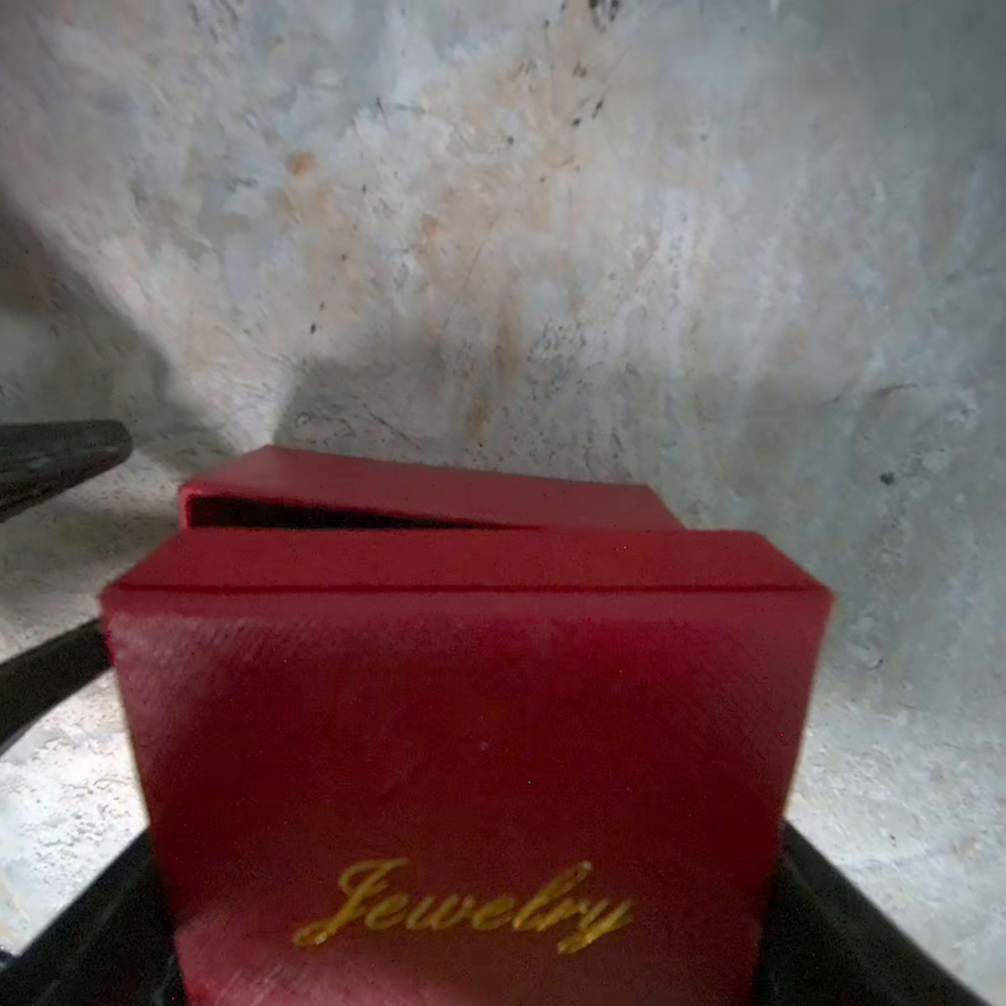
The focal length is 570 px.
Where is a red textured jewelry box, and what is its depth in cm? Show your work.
Pixel: (458, 731)
Opposite edges: (138, 767), (793, 767)
Apparent size = 793 - 138 = 655 px
True size ≈ 7.2 cm
Depth = focal length · true size / apparent size = 570 · 7.2 / 655 = 6.3 cm
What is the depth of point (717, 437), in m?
0.111
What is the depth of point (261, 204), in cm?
10.6
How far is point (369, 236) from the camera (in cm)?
10.6
